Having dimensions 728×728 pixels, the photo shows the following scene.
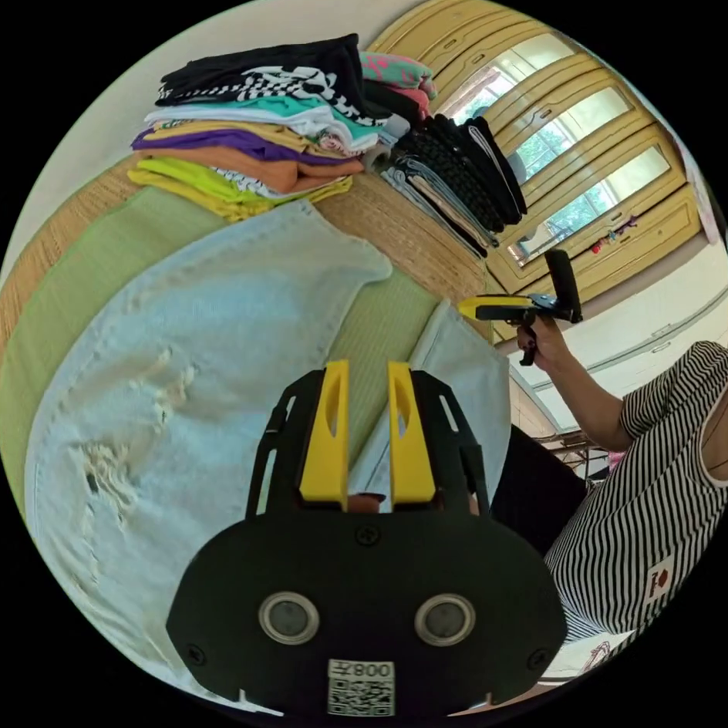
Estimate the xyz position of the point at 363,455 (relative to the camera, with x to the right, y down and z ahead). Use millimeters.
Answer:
(-1, 107, 240)

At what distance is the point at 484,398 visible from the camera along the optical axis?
372 millimetres

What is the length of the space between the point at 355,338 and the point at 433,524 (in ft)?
0.855

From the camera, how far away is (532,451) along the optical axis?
0.337 metres

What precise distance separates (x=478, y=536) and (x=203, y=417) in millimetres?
225

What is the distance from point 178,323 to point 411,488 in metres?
0.264

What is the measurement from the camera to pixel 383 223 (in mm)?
450

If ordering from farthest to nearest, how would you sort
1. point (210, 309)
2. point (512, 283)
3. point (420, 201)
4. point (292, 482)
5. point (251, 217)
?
point (512, 283)
point (420, 201)
point (251, 217)
point (210, 309)
point (292, 482)

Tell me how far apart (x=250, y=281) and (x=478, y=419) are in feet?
1.364

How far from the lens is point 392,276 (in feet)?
1.244

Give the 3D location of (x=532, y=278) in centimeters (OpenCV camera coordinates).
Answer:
(102.7, -53.8, 102.8)

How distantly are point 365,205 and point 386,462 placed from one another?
54.5 cm

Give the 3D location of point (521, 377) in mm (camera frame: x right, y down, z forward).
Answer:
(1466, 114, 1695)

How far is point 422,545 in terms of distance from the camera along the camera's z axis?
4.2 centimetres

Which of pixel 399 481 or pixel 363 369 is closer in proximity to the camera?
pixel 399 481

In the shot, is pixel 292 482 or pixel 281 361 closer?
pixel 292 482

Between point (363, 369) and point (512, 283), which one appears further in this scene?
point (512, 283)

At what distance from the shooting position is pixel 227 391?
0.626ft

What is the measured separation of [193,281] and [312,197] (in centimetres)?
29.7

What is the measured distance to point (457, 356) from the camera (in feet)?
1.254

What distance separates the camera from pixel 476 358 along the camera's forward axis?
0.409 metres

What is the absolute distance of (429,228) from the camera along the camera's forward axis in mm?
558

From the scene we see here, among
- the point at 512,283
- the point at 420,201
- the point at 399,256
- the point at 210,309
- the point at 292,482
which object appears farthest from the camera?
the point at 512,283
